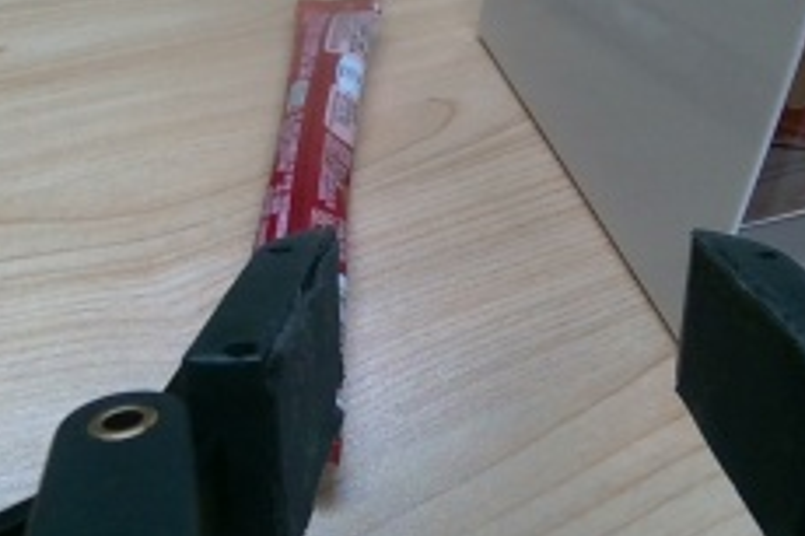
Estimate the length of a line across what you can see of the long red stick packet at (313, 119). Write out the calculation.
Physical size: about 2.0 cm
Endpoints: (283, 115), (355, 126)
Size in the image = sqrt((355 - 283)^2 + (126 - 115)^2) = 73 px
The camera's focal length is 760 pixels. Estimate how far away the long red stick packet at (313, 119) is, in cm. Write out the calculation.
Distance = focal length * physical size / size in the image = 760 * 2.0 / 73 = 20.8 cm
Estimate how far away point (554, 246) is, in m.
0.200
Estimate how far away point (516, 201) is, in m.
0.207
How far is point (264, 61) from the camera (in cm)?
22.7
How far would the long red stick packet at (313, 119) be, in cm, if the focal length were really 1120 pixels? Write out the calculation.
Distance = focal length * physical size / size in the image = 1120 * 2.0 / 73 = 30.7 cm
